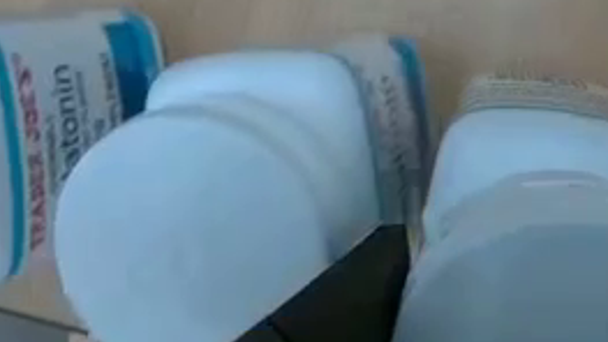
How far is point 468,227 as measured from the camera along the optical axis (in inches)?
3.15

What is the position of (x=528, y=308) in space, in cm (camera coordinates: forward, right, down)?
(7.6, 2.3, 1.4)

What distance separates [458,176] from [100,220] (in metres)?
0.054

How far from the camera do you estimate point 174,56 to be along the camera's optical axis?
0.197 meters

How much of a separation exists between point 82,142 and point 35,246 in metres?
0.023

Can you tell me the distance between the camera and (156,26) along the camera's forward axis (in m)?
0.193

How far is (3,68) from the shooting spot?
0.146 metres

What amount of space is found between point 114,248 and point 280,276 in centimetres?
2.5

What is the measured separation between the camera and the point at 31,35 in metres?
0.157

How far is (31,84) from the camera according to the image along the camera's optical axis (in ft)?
0.499

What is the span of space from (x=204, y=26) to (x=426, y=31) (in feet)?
0.183

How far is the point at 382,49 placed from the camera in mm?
159

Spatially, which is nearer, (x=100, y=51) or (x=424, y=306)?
(x=424, y=306)

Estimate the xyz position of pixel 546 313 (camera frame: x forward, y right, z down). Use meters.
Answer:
(0.075, 0.025, 0.015)

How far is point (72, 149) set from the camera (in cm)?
16.3

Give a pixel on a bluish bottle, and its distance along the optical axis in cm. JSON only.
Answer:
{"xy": [555, 313], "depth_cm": 7.5}
